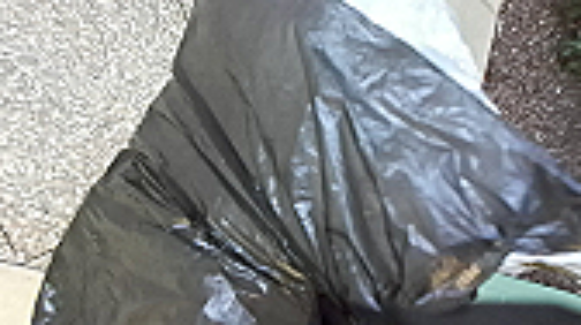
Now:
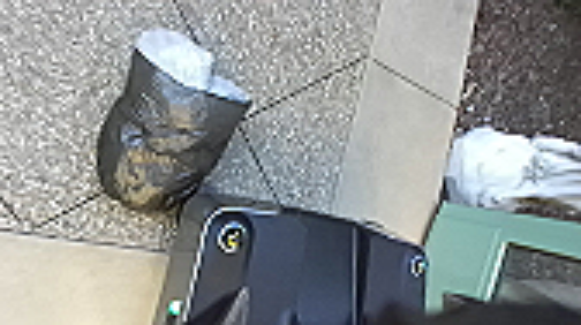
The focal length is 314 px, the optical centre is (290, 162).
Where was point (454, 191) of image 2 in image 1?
hidden
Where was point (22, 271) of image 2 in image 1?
[9, 304]
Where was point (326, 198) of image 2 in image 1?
hidden
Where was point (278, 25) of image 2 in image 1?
hidden
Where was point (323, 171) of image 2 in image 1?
hidden
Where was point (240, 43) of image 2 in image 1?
hidden
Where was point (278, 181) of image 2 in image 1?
hidden
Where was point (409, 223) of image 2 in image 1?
hidden
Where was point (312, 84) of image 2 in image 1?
hidden
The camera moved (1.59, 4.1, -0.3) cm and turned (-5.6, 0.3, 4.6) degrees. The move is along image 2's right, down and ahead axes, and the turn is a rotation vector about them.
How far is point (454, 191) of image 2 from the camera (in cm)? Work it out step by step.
In image 1: hidden, so can't triangulate
Depth by eye ≈ 130.7 cm
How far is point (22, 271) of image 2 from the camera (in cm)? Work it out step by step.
In image 1: (9, 304)
Lens distortion: small
With the camera's turn undone = (9, 304) rotated by (5.6, -0.3, -4.6) degrees = (28, 290)
Parallax in y = 290 − 271 = 19 px
Pixels from centre = 290 − 162 = 128 px
Depth = (focal length × move down − pixels from centre × move ahead) ÷ parallax = (314 × 4.1 − 128 × (-0.3)) ÷ 19 = (1287.4 − (-38.4)) ÷ 19 = 1325.8 ÷ 19 = 69.8 cm
